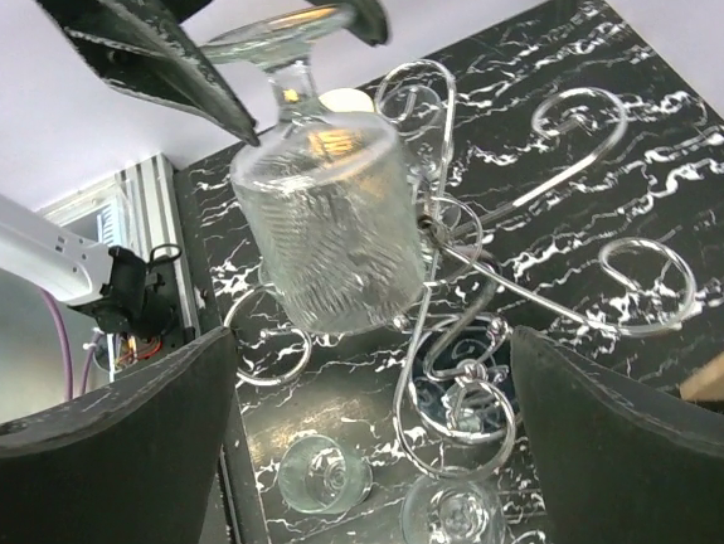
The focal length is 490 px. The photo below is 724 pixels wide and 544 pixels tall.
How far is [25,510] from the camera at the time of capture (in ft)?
0.204

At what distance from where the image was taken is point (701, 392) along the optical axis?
17.68 inches

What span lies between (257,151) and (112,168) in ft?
2.572

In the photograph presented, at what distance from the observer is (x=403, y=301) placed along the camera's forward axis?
0.206 metres

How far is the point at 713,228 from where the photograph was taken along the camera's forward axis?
552mm

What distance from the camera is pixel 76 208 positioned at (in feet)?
2.752

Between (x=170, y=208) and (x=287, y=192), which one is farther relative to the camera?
(x=170, y=208)

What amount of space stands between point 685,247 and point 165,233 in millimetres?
708

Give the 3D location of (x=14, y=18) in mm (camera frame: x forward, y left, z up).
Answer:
(618, 425, 311)

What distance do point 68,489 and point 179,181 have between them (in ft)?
2.689

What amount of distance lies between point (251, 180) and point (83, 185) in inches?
32.33

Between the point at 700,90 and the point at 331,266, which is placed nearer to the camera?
the point at 331,266

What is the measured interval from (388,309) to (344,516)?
1.345ft

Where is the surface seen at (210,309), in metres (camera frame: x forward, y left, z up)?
(0.696, 0.210, -0.052)

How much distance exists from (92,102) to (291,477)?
1.998 ft

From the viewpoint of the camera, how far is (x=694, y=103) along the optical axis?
62.6cm

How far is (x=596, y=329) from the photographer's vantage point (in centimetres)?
54.1

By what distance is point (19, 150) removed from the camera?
76.5 cm

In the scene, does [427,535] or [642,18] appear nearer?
[427,535]

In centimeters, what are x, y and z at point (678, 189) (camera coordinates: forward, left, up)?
(58.3, -38.6, 10.1)

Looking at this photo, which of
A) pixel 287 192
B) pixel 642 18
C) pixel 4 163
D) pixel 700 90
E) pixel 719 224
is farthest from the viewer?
pixel 4 163

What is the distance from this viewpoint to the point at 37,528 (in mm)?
65

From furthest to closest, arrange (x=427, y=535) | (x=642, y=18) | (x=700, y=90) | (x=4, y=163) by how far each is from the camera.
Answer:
(x=4, y=163) > (x=642, y=18) > (x=700, y=90) > (x=427, y=535)
